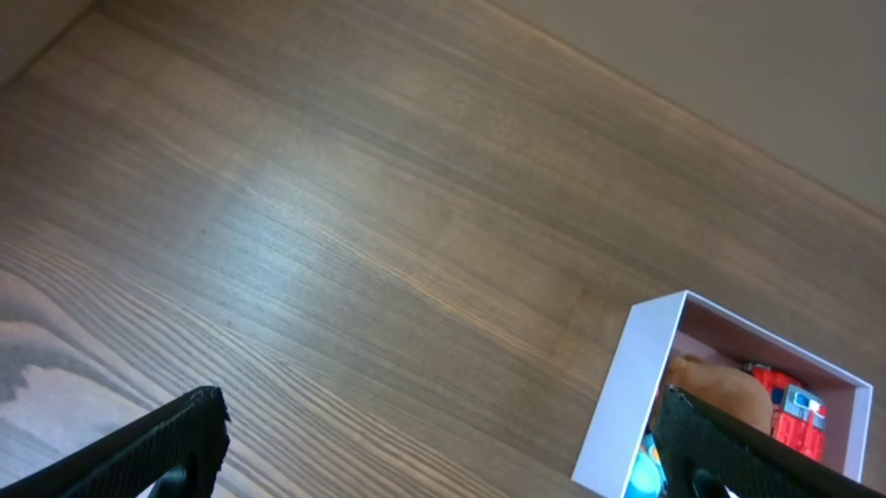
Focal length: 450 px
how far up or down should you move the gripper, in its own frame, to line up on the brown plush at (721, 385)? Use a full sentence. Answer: The up/down move of the end effector in its own frame that lines it up with the brown plush at (721, 385) is 214 mm down.
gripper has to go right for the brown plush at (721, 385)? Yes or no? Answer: yes
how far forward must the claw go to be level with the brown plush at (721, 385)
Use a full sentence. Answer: The approach depth from the fingertips to the brown plush at (721, 385) is about 236 mm.
